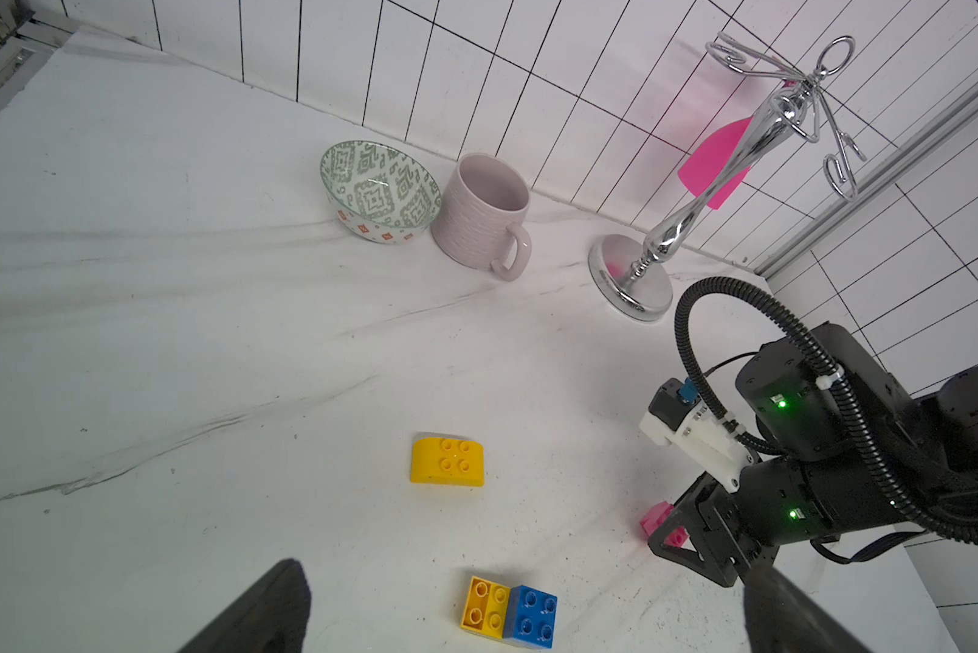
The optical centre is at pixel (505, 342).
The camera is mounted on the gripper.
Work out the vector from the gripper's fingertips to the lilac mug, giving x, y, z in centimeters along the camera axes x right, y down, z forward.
(-5.4, -17.4, 34.9)
